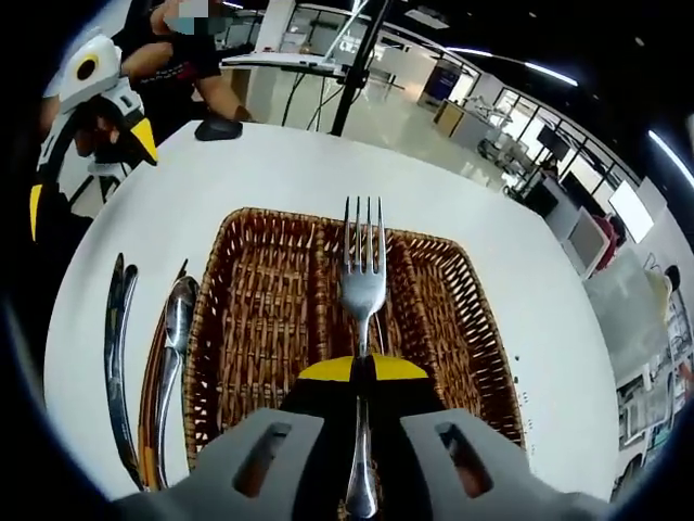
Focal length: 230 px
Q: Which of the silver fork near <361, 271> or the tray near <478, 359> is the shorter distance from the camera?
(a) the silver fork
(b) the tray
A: a
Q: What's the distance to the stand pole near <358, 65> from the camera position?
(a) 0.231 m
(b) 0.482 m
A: b
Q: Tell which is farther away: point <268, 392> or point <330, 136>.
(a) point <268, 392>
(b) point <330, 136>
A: b
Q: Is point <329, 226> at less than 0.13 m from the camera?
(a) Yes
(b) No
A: b
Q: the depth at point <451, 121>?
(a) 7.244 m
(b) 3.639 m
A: b
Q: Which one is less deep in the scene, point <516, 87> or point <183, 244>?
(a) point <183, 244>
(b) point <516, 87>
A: a
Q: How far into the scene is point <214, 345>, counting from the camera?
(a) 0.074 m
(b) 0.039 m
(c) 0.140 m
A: c
